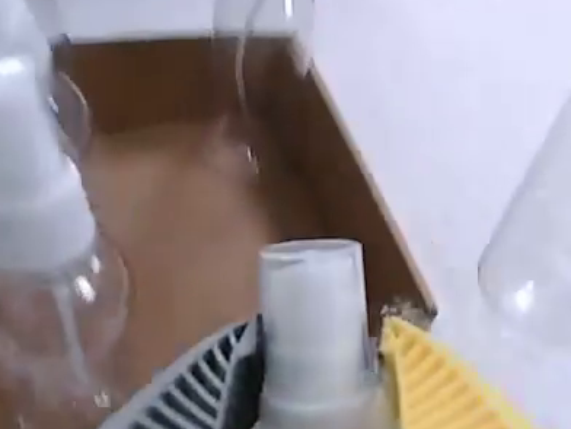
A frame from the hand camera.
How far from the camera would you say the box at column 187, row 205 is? about 0.317 m
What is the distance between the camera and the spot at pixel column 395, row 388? about 0.115 m
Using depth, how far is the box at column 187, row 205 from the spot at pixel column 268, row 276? about 0.198 m
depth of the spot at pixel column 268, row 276 about 0.125 m
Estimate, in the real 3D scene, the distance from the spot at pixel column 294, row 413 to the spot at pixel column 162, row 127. about 0.244 m
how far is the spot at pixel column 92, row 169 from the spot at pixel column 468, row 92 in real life about 0.213 m
